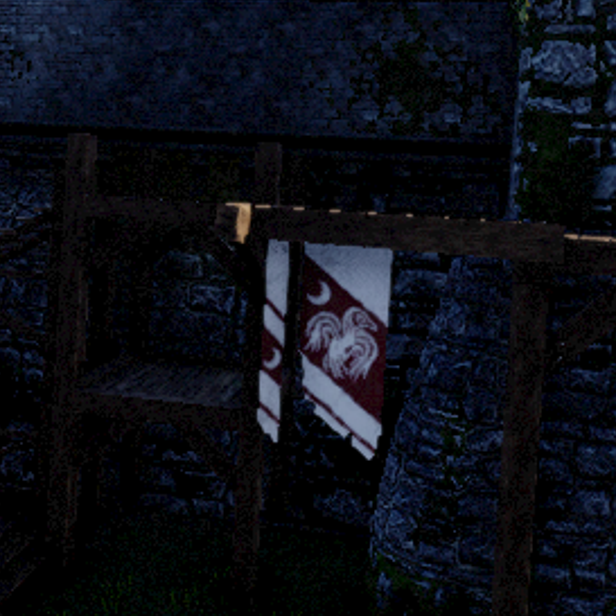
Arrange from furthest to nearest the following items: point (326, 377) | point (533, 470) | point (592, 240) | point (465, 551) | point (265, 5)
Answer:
1. point (265, 5)
2. point (465, 551)
3. point (326, 377)
4. point (533, 470)
5. point (592, 240)

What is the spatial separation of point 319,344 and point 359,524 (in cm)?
675

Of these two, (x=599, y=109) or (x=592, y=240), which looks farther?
(x=599, y=109)

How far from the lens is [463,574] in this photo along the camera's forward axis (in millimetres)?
10466

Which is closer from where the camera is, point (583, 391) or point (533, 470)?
point (533, 470)

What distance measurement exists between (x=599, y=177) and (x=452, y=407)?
160 inches

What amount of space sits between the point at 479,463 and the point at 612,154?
492 cm

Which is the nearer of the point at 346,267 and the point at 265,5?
the point at 346,267

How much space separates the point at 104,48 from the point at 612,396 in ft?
35.9

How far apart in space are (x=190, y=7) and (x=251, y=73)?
5.90 ft

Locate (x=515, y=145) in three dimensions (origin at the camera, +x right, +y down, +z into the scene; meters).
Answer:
(3.35, -2.70, 11.61)

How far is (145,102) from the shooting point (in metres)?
13.8

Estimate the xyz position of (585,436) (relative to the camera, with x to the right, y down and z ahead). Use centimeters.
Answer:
(387, 171, 1065)

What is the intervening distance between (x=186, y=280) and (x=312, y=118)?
418cm

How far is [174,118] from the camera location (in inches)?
541

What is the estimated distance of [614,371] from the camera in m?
10.6

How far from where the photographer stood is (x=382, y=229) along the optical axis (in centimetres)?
859

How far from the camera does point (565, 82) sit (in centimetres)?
1071

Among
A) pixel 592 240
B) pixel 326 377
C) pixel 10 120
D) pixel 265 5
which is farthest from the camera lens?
pixel 10 120

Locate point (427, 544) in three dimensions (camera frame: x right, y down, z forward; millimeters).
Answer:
(1637, 3192, 10648)

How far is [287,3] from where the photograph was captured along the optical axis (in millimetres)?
13151

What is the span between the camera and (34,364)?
50.5ft

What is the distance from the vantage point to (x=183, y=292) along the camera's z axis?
14733 millimetres
